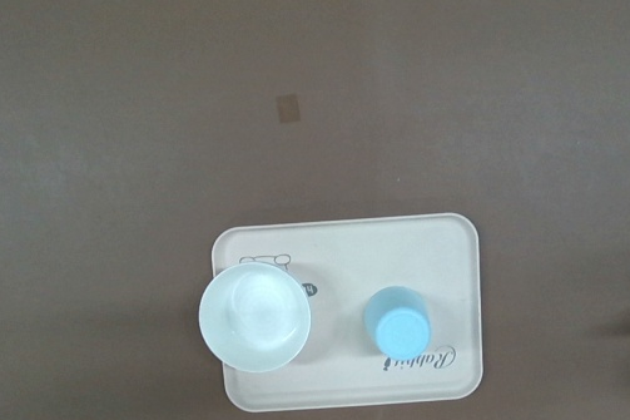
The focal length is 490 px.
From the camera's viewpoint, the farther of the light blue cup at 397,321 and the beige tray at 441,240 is the beige tray.
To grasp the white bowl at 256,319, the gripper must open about 0.119 metres.
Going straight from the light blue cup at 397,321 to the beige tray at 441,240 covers 0.128 metres.
